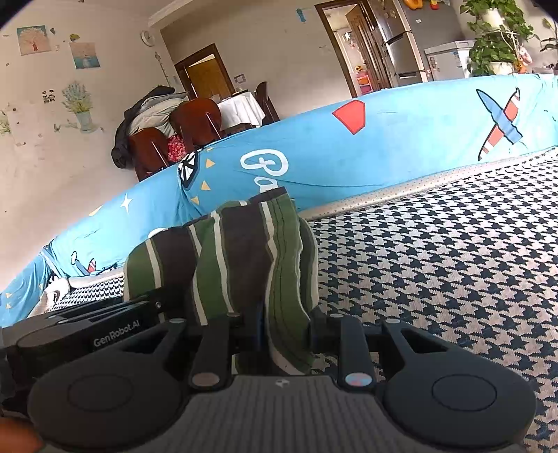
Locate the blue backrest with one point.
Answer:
(384, 146)

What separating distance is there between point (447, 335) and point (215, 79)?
15.272 feet

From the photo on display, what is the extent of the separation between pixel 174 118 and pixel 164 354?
1868 millimetres

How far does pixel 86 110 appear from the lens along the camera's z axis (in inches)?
52.85

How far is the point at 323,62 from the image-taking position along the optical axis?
3.338 metres

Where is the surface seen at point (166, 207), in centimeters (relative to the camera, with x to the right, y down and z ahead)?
(-25.4, -7.6, 53.2)

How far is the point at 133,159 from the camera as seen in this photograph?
1.649 metres

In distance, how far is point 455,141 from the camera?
1.213ft

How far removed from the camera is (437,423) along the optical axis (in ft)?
0.120

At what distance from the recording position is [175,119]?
1550 millimetres

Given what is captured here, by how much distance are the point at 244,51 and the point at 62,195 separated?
363.4 cm

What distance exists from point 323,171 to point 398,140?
149mm

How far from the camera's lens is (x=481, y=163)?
362 mm

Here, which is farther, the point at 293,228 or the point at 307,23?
the point at 307,23

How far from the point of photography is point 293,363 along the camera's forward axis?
11.2cm

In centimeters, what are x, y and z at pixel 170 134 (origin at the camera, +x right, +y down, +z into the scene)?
(-80.8, -78.7, 166.3)

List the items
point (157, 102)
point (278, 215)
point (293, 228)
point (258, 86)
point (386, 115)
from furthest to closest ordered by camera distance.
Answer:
point (258, 86), point (157, 102), point (386, 115), point (278, 215), point (293, 228)

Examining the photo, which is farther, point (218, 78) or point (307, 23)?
point (218, 78)
